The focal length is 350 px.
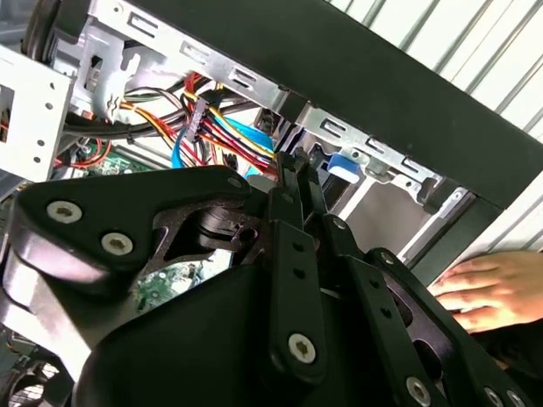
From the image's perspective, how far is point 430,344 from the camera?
10.0 cm

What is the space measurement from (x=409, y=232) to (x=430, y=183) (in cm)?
5.3

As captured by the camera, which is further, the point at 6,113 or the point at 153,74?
the point at 153,74

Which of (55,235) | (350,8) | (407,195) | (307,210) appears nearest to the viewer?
(55,235)

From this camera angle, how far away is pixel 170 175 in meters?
0.10

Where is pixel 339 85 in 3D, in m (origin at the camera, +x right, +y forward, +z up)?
(0.029, 0.148, 0.051)

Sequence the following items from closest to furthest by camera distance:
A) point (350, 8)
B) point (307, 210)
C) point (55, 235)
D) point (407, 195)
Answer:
point (55, 235) → point (307, 210) → point (407, 195) → point (350, 8)

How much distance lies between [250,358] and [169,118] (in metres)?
0.23

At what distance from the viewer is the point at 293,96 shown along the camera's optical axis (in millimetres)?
153

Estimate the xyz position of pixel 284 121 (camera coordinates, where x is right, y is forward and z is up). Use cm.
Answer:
(1.0, 26.9, 6.4)

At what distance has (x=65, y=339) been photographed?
67mm

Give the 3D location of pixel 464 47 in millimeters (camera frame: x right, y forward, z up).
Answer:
(172, 305, 139)

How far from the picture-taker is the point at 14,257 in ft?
0.22

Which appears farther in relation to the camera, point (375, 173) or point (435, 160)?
point (375, 173)

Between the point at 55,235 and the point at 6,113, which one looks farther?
the point at 6,113

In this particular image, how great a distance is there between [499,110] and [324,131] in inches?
10.58

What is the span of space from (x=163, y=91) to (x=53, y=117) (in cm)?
13.7

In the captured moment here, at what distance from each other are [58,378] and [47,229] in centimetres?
37.4

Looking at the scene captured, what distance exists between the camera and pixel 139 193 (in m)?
0.09

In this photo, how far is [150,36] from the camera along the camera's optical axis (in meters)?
0.14

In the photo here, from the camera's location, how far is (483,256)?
0.41 m

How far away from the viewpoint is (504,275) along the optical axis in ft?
1.31
